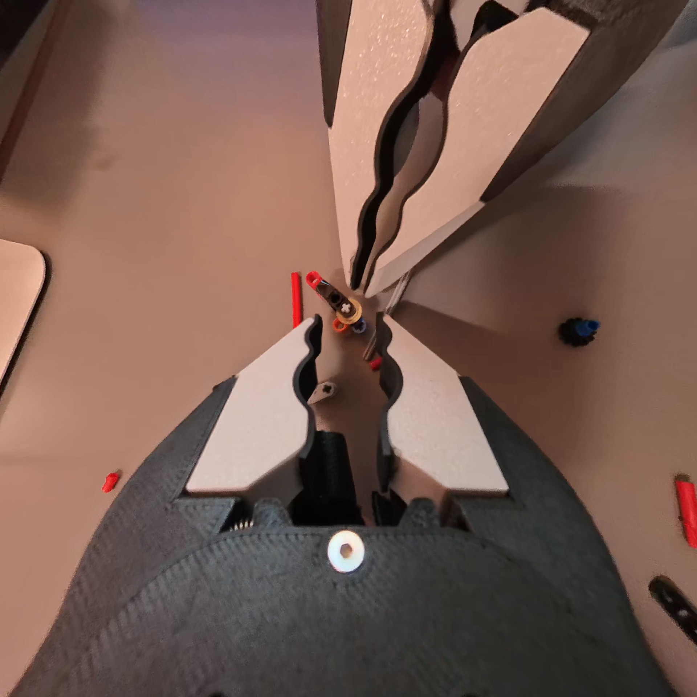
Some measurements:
What is the distance between the camera and pixel column 119, row 142? Give it in inches. 9.0
Is pixel column 505, row 388 less than 9 in away from where the picture was taken? (yes/no) yes
Estimate how far from the lens pixel column 277, row 261 is. Give it in inches. 7.1
